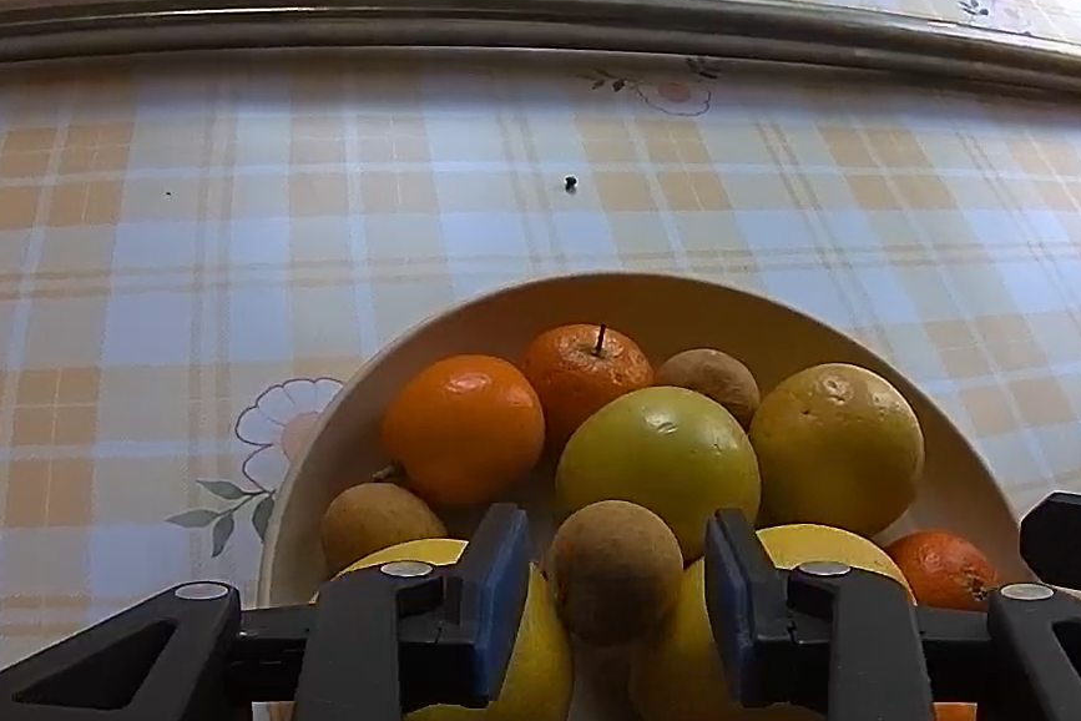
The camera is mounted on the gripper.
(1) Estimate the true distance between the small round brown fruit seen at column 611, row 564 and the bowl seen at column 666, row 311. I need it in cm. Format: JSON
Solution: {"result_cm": 10.2}
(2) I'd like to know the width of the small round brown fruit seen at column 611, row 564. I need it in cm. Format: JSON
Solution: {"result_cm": 2.6}
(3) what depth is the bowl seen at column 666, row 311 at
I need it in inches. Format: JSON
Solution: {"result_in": 10.5}
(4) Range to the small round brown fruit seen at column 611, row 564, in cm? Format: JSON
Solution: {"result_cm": 17.7}
